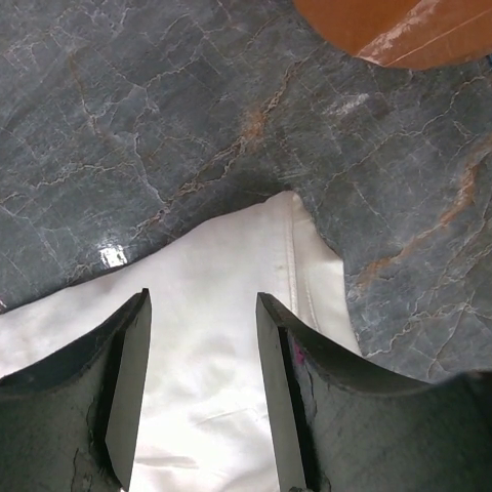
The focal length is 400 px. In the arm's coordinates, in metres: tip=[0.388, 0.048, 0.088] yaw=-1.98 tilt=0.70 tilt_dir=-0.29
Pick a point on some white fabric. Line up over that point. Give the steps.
White fabric: at (204, 440)
Spot straight below the gripper: (213, 271)
Gap right in the picture ≈ -0.007 m
Gap up in the picture ≈ -0.104 m
Picture right, in the arm's axes = (cos(yaw), sin(yaw)) = (cos(-1.98), sin(-1.98)) = (-0.398, -0.917)
Picture up, in the arm's axes = (-sin(yaw), cos(yaw)) = (0.917, -0.398)
Move = gap right · picture right + gap up · picture up = -0.007 · (-0.398, -0.917) + (-0.104) · (0.917, -0.398) = (-0.093, 0.048) m
Target = tip + move = (0.388, 0.048) + (-0.093, 0.048) = (0.295, 0.096) m
Length of the move = √((-0.093)² + 0.048²) = 0.105 m
Lined up before the move (within 0.02 m)? 0.105 ≥ 0.02, so no
